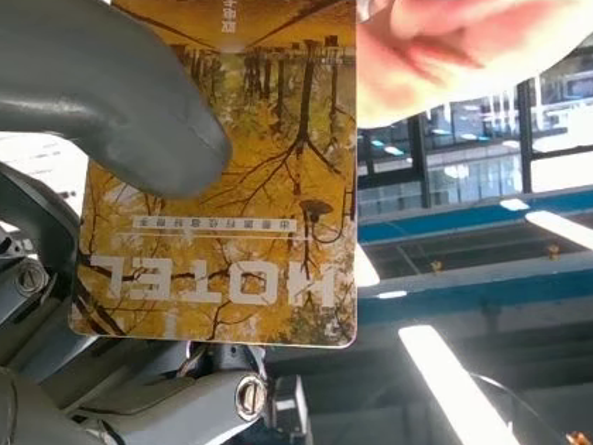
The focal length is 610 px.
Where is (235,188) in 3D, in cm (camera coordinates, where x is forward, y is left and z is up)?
(12.1, 1.3, 0.7)

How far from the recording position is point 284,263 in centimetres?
12.0

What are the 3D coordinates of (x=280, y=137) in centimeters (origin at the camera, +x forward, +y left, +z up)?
(12.4, 0.4, 1.7)

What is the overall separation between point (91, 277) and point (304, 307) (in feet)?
0.14

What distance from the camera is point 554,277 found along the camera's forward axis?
4.15 meters

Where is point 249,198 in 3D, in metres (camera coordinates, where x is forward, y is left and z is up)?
(0.121, 0.010, 0.005)

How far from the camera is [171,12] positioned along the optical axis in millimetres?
130

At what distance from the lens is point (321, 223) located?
0.398 feet

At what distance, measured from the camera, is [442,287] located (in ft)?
13.72

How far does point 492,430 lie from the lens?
8.628 ft

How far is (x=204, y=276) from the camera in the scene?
0.388ft

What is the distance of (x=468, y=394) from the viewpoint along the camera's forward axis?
2976mm

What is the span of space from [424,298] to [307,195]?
420.2cm

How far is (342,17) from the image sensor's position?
13.0 centimetres
